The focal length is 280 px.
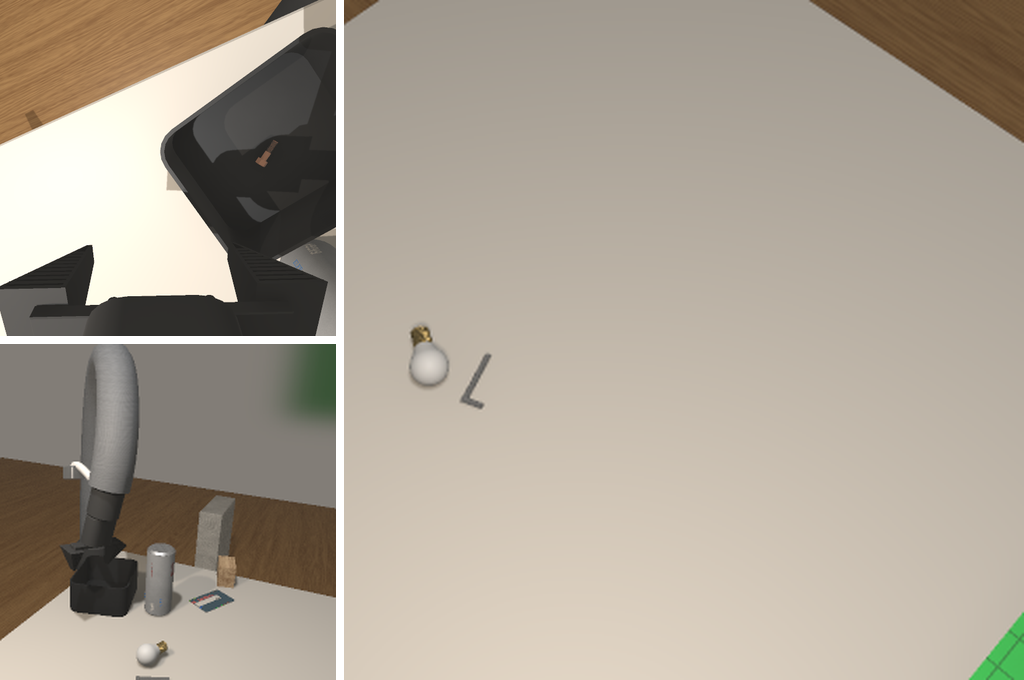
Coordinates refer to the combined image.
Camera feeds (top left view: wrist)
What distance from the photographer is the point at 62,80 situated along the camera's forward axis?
3.881 ft

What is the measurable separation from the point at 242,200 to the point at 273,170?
3.7 centimetres

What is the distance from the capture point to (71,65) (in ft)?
3.83

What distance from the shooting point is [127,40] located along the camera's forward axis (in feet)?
3.69

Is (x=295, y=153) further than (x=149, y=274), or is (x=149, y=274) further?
(x=149, y=274)

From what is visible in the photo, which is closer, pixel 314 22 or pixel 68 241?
pixel 314 22

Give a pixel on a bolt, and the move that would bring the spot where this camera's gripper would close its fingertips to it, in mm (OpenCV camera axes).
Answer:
(266, 155), offset (84, -55, 84)

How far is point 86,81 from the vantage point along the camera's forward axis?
1173mm

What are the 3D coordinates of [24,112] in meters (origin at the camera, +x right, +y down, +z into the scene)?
(-0.631, -0.243, 1.228)

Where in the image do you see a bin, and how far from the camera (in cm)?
(308, 156), 23.7 cm

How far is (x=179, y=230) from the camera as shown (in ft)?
0.87

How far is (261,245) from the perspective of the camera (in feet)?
0.72

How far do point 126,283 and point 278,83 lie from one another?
0.756 feet

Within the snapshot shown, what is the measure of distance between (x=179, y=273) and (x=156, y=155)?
11.6 centimetres

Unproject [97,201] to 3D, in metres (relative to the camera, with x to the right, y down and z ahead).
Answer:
(-0.067, 0.032, 0.269)

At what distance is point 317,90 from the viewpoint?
0.744 feet

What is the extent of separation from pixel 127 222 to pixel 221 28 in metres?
1.02

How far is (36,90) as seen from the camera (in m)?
1.20

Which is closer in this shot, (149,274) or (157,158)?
(157,158)
